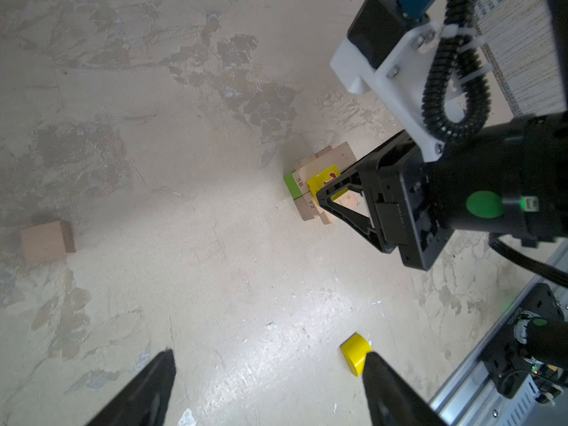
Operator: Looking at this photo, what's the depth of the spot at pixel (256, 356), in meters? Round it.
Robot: 0.27 meters.
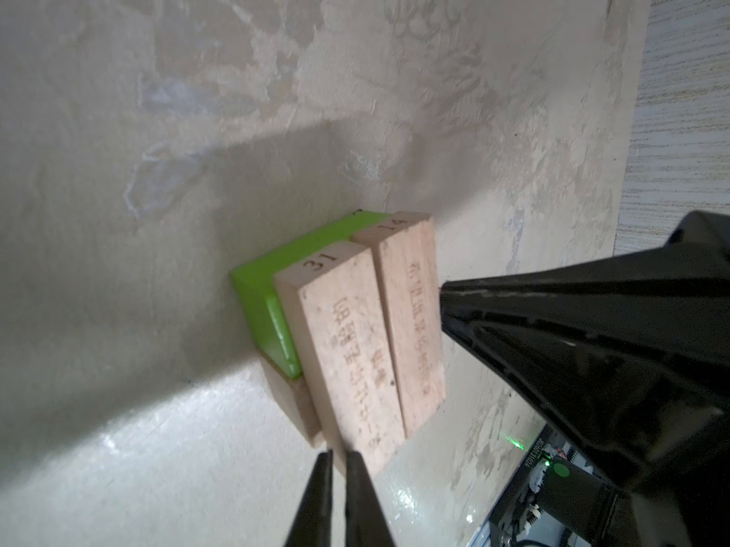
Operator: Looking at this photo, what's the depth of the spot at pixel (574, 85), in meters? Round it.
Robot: 0.27 meters.
